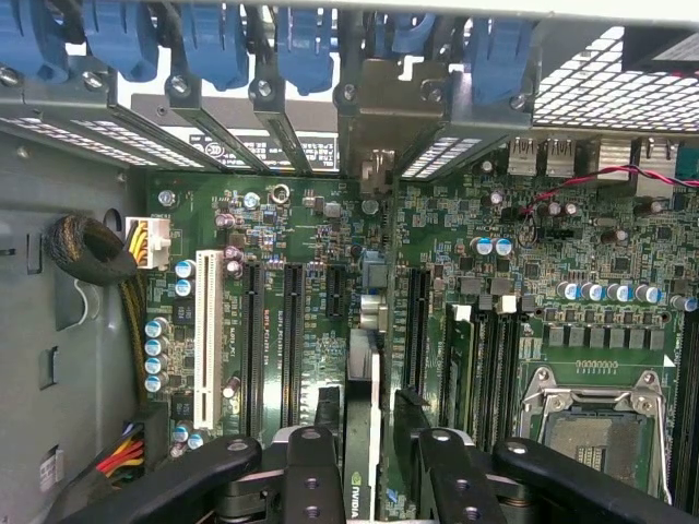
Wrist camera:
Q1. how far away is pixel (246, 107) from the camera in this shot
(in inches) Answer in a sentence.
A1. The depth is 4.2 in.

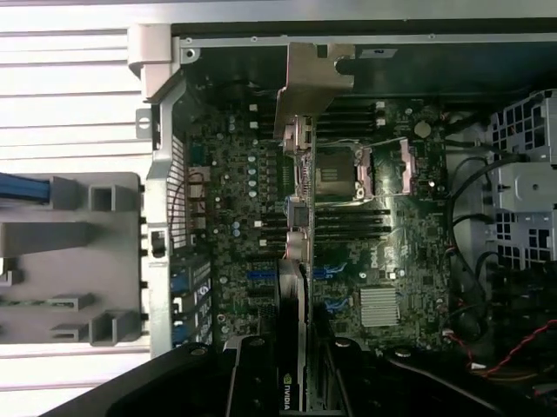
Q2. how far away is pixel (205, 326) from the camera in this shot
(in inches) Answer in a sentence.
A2. The depth is 14.4 in.

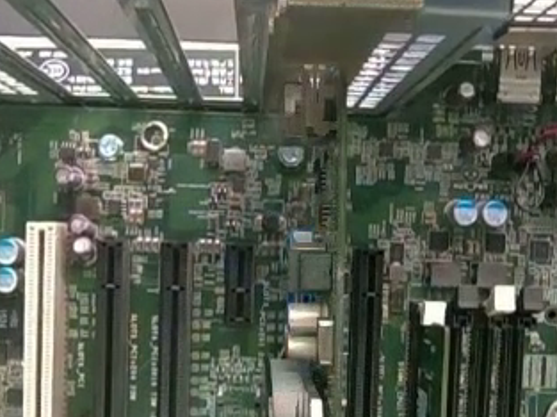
Q3. how far away is pixel (239, 348) from the camera in this shot
(in inches) Answer in a sentence.
A3. The depth is 8.9 in.

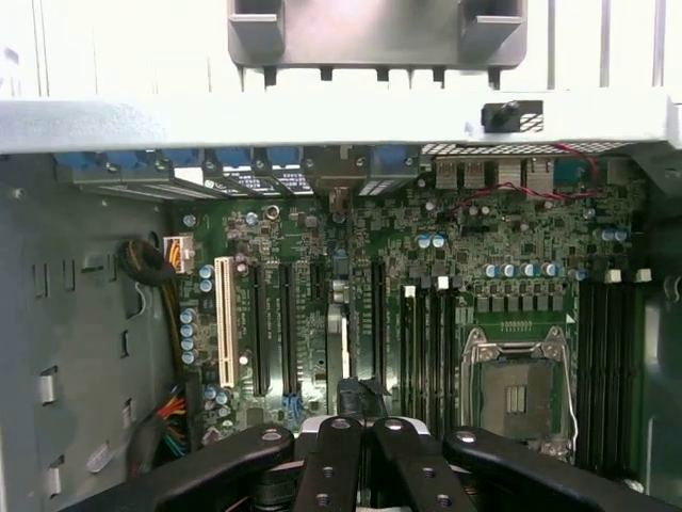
Q4. how far away is pixel (416, 299) from the camera in this shot
(in inches) Answer in a sentence.
A4. The depth is 10.8 in.

